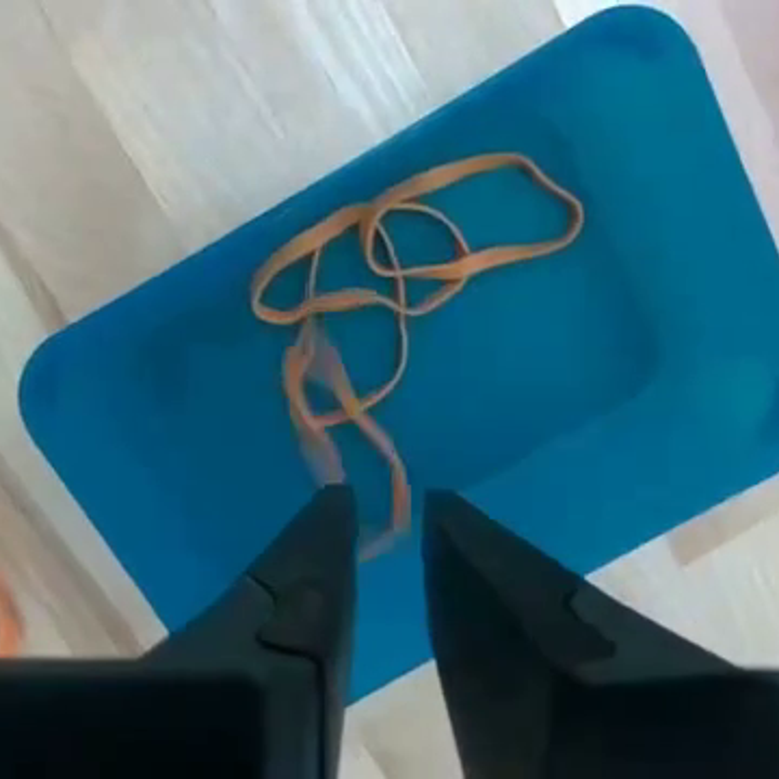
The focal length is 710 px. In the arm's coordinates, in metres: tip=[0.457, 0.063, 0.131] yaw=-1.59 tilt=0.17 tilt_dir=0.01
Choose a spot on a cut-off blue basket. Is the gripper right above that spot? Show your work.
Cut-off blue basket: pixel (611, 397)
Spot straight below the gripper: (361, 373)
Gap right in the picture ≈ 0.088 m
Gap up in the picture ≈ -0.009 m
Picture right, in the arm's axes = (cos(yaw), sin(yaw)) = (cos(-1.59), sin(-1.59)) = (-0.019, -1.000)
Picture up, in the arm's axes = (-sin(yaw), cos(yaw)) = (1.000, -0.019)
Move = gap right × picture right + gap up × picture up = 0.088 × (-0.019, -1.000) + (-0.009) × (1.000, -0.019) = (-0.011, -0.088) m
Goal = tip + move = (0.457, 0.063) + (-0.011, -0.088) = (0.446, -0.025) m
Distance to move = √((-0.011)² + (-0.088)²) = 0.089 m
Lined up (within 0.02 m)? 0.089 ≥ 0.02, so no
